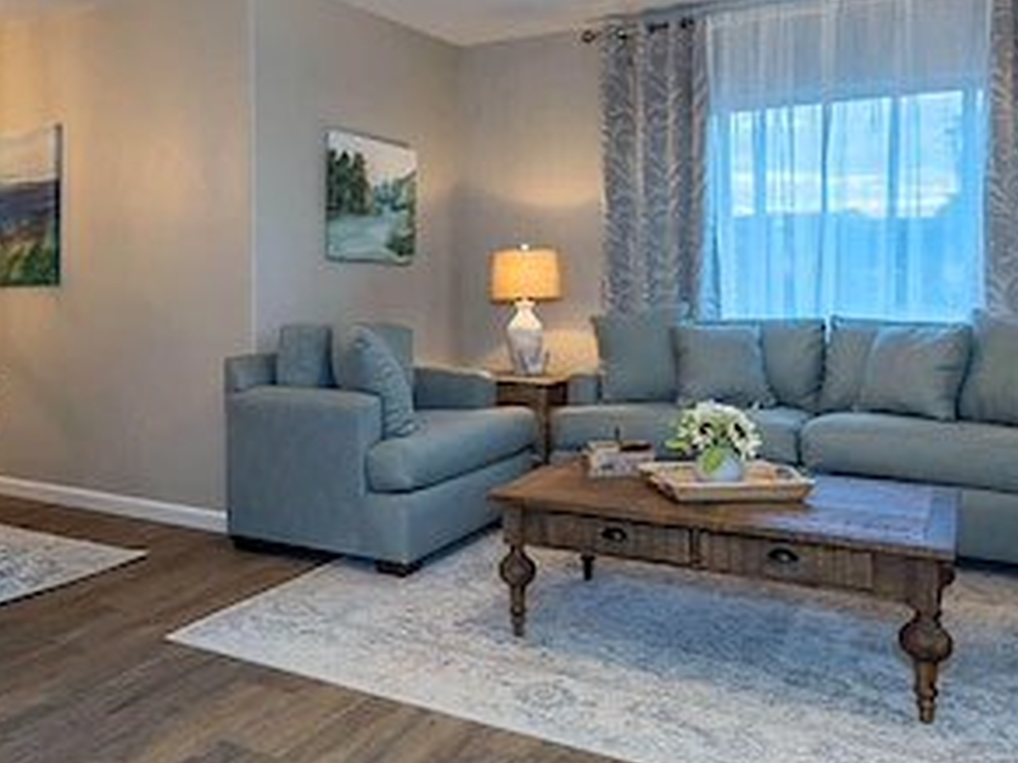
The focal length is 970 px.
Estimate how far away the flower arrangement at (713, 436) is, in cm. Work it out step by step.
Edge pixels: (665, 443), (762, 443)
True size ≈ 30.0 cm
Size in the image = 762 − 665 = 97 px
Depth = focal length × true size / size in the image = 970 × 30.0 / 97 = 300.0 cm
